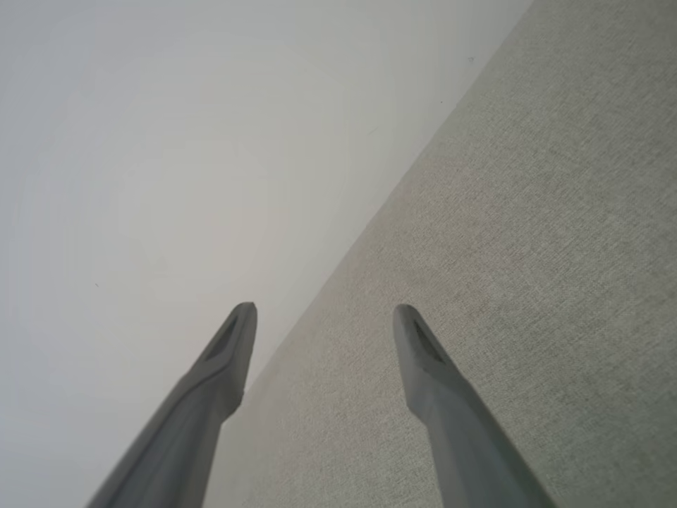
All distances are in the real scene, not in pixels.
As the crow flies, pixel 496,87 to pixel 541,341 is 23.4 centimeters.
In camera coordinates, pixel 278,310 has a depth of 71.9 centimeters.
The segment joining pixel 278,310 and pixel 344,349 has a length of 41.5 centimeters.
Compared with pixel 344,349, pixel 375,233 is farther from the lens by 6.6 centimeters.
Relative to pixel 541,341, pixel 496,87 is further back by 13.6 centimeters.
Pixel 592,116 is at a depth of 20.0 centimeters.
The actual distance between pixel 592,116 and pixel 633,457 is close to 17.1 centimeters.
